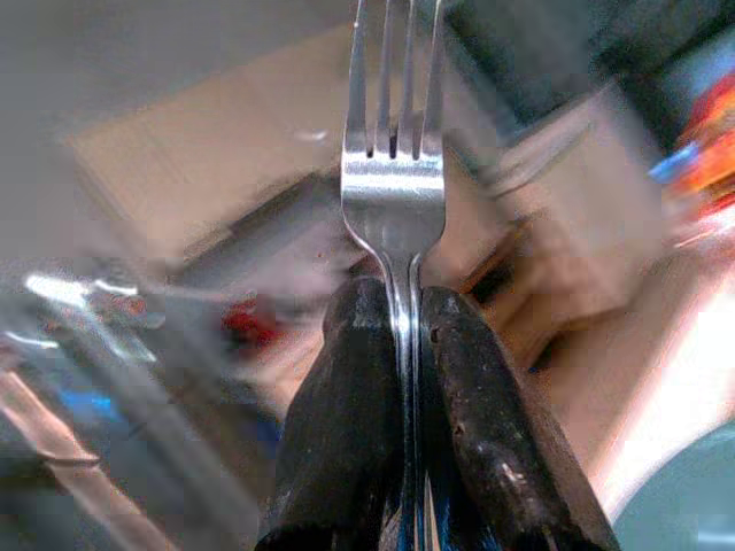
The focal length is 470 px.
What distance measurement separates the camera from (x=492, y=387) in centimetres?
6.2

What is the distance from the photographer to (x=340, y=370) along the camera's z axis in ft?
0.216

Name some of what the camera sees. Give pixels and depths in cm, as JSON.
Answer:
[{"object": "fork", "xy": [394, 172], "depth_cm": 11.4}]

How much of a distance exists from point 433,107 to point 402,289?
0.182 ft

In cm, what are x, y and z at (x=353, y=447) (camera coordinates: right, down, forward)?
(-0.2, 2.1, 5.7)

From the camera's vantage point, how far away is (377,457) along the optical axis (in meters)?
0.056

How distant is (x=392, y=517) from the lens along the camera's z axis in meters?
0.063

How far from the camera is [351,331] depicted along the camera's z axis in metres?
0.074

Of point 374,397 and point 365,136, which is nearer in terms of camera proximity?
point 374,397

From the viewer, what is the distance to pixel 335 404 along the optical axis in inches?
2.40

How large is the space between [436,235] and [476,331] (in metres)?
0.038

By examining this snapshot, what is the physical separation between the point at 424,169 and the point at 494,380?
66 millimetres

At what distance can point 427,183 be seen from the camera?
113mm

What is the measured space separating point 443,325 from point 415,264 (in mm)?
27

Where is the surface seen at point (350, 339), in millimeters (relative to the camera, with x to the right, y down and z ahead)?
(-3, 11, 72)

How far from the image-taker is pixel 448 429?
7.2 cm
